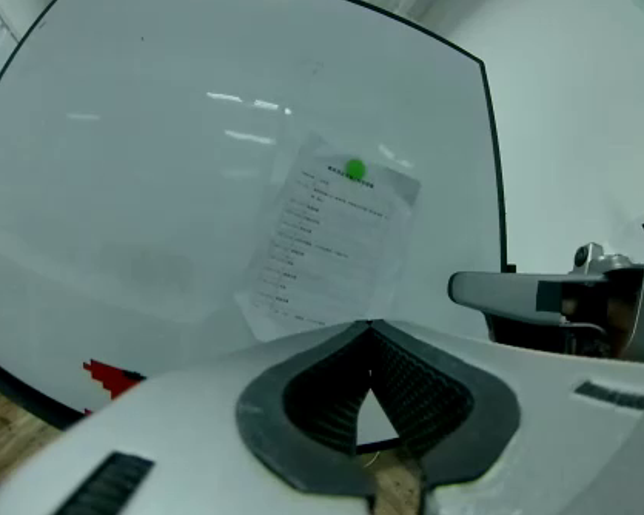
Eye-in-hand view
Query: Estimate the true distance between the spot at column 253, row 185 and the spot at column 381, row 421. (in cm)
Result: Looks like 40.3 centimetres.
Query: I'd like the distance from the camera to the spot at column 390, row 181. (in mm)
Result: The depth is 349 millimetres.
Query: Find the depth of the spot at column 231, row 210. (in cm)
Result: It's 30.5 centimetres away.
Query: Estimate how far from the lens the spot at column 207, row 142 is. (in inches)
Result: Around 11.6 inches.
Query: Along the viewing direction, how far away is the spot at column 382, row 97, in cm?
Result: Estimated at 34.8 centimetres.
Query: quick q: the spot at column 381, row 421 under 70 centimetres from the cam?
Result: Yes
